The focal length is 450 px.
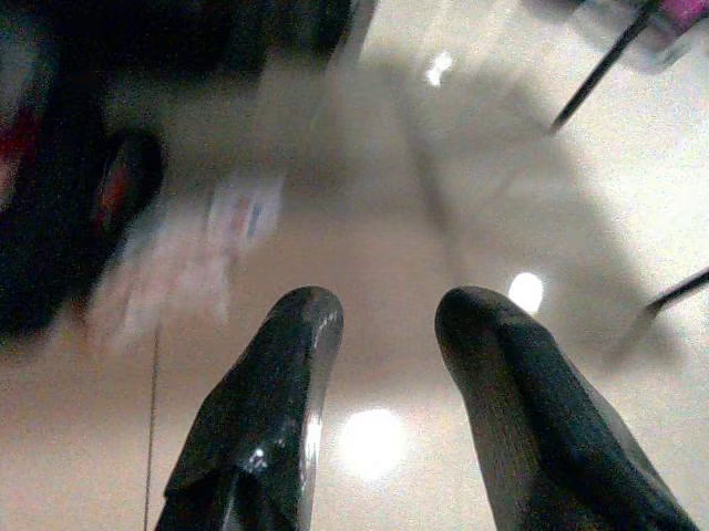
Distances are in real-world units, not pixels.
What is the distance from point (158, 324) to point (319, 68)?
2.099ft

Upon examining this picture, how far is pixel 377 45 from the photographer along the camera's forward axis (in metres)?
1.05

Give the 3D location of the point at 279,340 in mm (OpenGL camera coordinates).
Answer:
(-13, -12, -73)

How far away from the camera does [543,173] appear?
0.99m

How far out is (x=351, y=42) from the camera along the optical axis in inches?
40.91

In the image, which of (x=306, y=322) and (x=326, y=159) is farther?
(x=326, y=159)

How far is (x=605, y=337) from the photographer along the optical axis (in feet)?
2.77

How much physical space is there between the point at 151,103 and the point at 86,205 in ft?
1.10

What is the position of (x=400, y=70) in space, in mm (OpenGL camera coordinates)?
(92, 452, -1033)

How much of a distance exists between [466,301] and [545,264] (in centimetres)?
85.9

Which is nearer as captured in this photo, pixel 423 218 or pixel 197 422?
pixel 197 422

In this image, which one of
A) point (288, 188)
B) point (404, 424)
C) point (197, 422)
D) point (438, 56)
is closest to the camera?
point (197, 422)

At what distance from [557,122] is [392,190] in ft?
1.65

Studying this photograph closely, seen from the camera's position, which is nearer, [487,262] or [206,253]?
[206,253]

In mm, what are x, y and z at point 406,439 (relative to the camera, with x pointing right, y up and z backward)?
(67, -252, -661)

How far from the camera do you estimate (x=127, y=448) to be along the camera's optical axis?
0.58 meters

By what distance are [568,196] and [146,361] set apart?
0.87 m

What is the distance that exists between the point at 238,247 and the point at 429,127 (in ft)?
1.62

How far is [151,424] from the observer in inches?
23.63

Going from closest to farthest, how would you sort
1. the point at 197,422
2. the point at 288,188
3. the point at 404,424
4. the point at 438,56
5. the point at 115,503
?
the point at 197,422
the point at 115,503
the point at 404,424
the point at 288,188
the point at 438,56

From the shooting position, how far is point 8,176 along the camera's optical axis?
1.776 ft

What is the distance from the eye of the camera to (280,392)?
0.209ft

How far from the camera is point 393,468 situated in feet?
2.10
